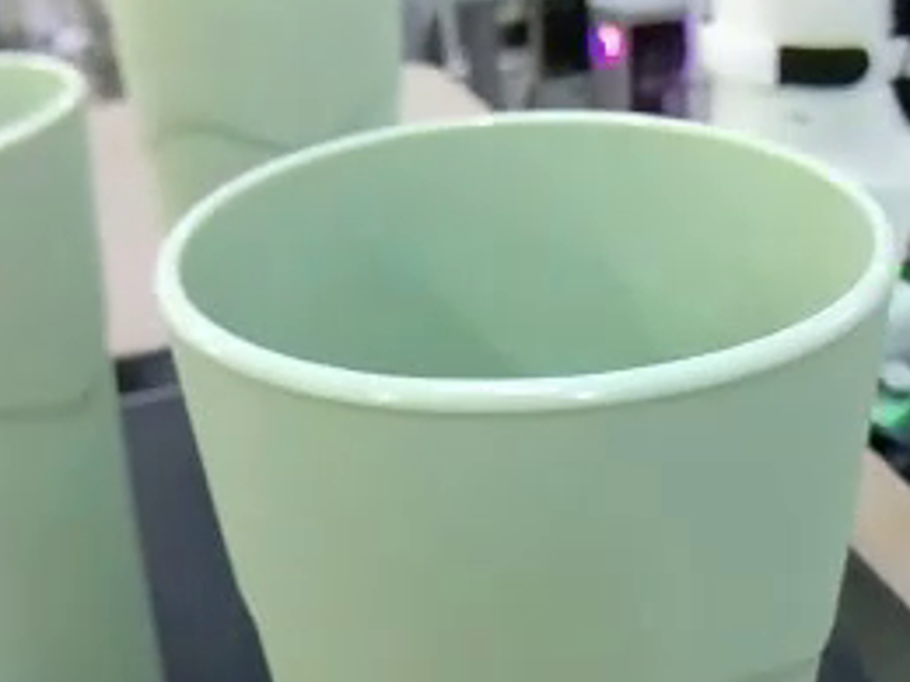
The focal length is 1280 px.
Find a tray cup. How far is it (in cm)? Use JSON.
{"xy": [257, 29], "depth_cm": 31.8}
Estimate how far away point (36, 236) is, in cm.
19.9
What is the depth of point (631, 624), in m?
0.129
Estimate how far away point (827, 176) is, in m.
0.158
